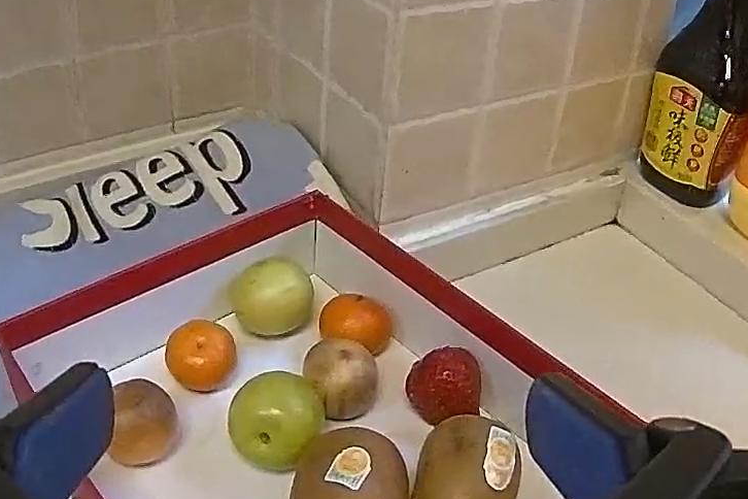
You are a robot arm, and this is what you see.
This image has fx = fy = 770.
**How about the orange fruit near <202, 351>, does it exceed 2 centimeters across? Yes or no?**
Yes

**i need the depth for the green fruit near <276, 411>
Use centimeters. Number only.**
36.3

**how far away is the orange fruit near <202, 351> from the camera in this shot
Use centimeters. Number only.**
41.4

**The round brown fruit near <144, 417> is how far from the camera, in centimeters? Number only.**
36.5

